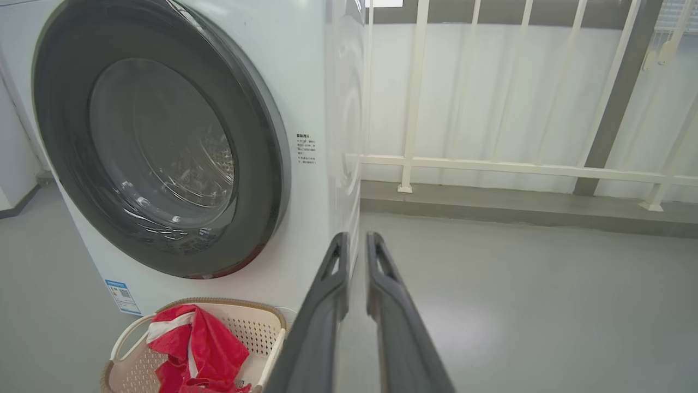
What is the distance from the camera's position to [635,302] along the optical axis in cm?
69.6

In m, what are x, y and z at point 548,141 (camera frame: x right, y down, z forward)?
(0.890, -0.239, 1.143)

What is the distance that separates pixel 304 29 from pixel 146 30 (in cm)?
21.5

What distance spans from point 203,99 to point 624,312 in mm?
1104

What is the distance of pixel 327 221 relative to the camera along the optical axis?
45.3 cm

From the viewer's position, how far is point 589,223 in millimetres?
1089

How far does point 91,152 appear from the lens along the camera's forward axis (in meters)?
0.485

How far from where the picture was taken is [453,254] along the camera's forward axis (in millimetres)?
961

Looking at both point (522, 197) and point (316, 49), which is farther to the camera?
point (522, 197)

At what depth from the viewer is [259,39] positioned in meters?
0.362

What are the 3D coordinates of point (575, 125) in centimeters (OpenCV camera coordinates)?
(97.7, -29.9, 109.8)

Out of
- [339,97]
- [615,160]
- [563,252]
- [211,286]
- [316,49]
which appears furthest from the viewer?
[615,160]

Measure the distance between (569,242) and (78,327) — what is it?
1610mm

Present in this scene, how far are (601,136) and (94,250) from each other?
176.8 centimetres

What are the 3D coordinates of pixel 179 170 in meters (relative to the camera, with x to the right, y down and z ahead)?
(-0.328, -0.050, 0.524)

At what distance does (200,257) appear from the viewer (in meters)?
0.484

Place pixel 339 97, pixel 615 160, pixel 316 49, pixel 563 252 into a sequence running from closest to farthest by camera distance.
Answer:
pixel 316 49 < pixel 339 97 < pixel 563 252 < pixel 615 160

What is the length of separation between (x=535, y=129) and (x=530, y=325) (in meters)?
0.863

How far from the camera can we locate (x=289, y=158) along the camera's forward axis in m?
0.418

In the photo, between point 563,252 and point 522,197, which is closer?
point 563,252

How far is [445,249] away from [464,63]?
0.766 metres

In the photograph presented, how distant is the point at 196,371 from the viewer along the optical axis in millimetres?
482
